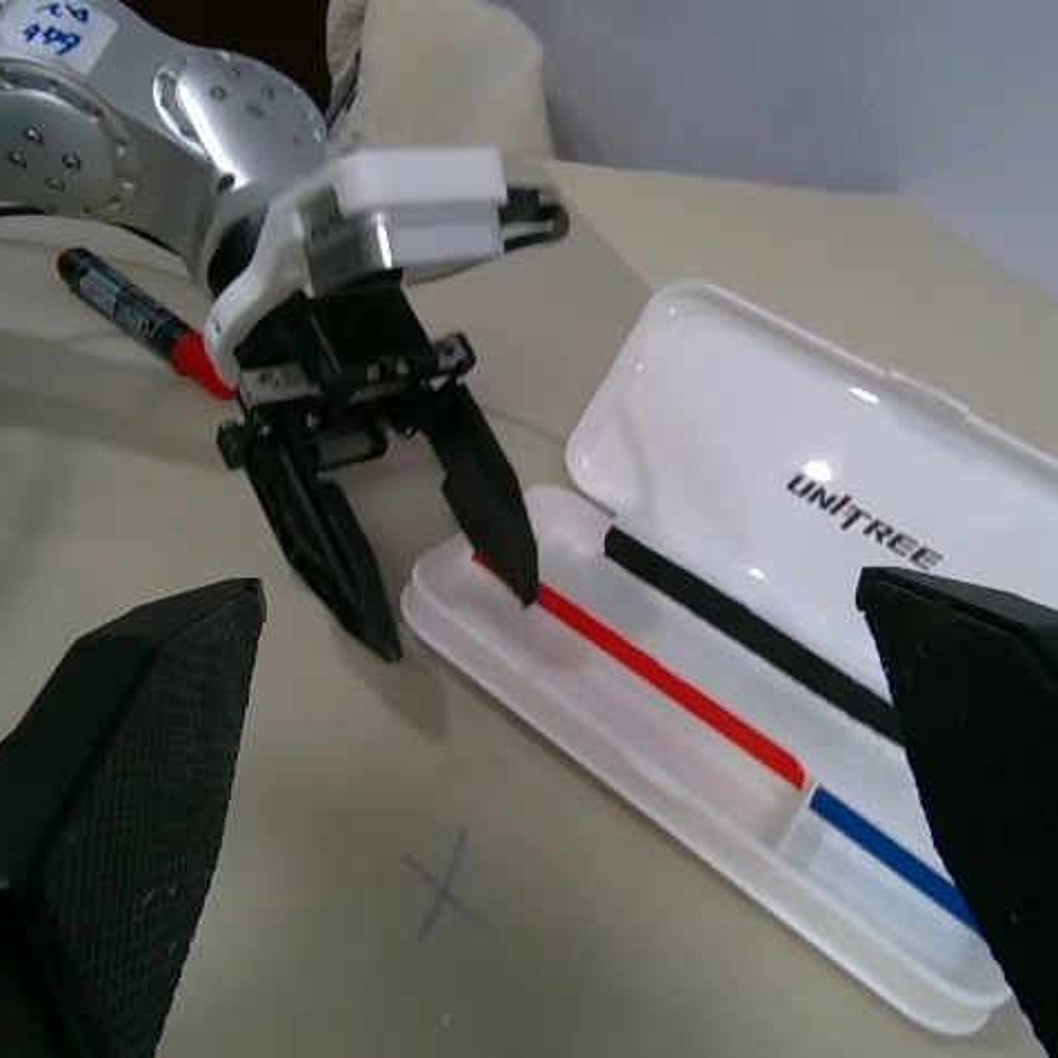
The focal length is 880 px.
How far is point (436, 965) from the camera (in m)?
0.207
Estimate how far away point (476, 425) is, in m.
0.287
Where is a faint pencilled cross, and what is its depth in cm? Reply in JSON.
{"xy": [445, 899], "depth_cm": 22.0}
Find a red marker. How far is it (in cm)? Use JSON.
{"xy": [90, 276], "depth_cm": 38.8}
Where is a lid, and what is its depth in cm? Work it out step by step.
Pixel: (781, 465)
Edges: (821, 653), (959, 404)
Size in pixels = sqrt((959 - 821)**2 + (653 - 404)**2) = 285 px
True size ~ 9.4 cm
Depth = focal length * true size / size in pixels = 880 * 9.4 / 285 = 29.0 cm
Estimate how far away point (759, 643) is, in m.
0.306
